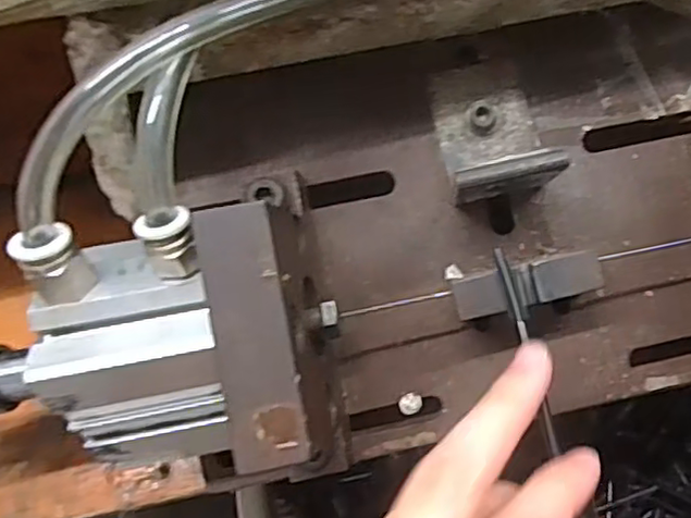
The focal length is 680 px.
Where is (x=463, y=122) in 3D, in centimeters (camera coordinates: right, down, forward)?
(4.5, -5.0, 24.5)

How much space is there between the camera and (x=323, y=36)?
27.4 cm

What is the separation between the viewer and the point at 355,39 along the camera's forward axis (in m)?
0.273

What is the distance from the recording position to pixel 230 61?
0.915 feet

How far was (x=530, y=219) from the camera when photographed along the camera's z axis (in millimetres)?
246

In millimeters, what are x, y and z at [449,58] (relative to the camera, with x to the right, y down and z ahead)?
(41, -76, 252)

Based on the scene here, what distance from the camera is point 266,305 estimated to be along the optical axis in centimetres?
18.8

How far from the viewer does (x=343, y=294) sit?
253mm

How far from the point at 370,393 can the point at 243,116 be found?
0.109 meters

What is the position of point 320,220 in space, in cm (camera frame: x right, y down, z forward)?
(-0.6, -1.4, 25.7)

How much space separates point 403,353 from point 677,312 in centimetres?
10.5

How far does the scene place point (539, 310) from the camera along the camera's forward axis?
0.245 meters

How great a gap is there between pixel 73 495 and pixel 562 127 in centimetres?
23.3

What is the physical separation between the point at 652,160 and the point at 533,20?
70 mm

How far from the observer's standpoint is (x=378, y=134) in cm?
25.6

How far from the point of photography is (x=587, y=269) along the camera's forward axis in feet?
0.700

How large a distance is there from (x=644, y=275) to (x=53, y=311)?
193 mm

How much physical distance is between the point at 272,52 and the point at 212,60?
2.3 cm
